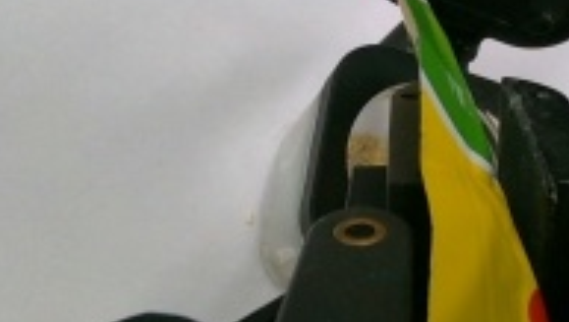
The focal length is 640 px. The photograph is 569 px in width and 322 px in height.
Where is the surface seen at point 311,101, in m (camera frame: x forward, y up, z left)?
(0.286, 0.026, -0.012)

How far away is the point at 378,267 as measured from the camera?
7.0 cm

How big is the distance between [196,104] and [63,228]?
0.223ft

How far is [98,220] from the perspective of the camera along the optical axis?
0.256 meters

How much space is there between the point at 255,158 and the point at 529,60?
15.5 cm

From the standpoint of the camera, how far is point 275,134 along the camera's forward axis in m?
0.280

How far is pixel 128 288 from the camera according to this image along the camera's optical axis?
252mm

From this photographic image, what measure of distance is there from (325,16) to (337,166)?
125 mm

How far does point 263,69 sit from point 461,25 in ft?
0.340

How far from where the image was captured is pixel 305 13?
0.978ft

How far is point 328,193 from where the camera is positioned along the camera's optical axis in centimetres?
19.3

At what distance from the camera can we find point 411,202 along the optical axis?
8.8 centimetres

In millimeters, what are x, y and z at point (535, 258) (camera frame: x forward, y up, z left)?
(81, -13, -33)

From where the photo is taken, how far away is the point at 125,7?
10.99 inches

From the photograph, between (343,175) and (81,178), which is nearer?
(343,175)

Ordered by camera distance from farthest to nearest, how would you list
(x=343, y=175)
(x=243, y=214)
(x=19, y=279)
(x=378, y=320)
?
(x=243, y=214) → (x=19, y=279) → (x=343, y=175) → (x=378, y=320)

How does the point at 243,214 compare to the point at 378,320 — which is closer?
the point at 378,320

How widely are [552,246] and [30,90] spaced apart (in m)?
0.229

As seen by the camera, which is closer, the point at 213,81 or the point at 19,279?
the point at 19,279

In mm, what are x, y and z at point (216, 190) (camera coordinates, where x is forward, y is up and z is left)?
(268, -12, 26)

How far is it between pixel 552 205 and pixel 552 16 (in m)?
0.141

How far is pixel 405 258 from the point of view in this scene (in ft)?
0.233

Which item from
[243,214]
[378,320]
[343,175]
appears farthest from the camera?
[243,214]
